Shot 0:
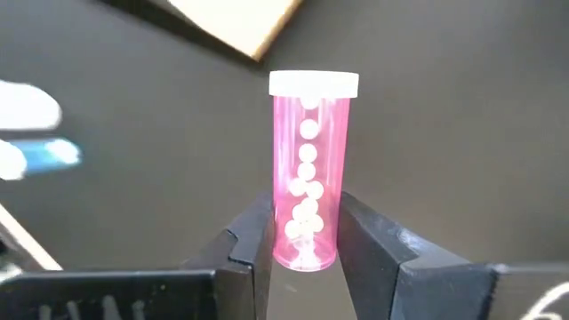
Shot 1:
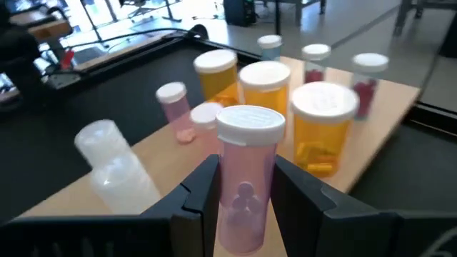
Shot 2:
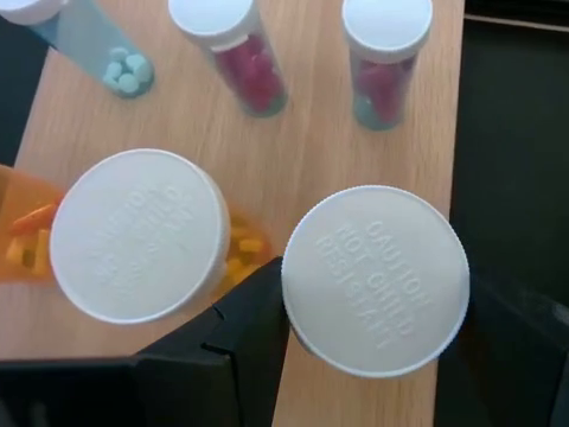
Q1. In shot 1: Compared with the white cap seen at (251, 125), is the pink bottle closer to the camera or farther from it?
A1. farther

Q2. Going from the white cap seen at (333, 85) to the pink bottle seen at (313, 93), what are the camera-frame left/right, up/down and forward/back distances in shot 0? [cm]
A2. left by 0.5, then down by 0.2, then forward by 0.1

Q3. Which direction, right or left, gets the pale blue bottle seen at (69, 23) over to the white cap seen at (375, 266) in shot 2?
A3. right

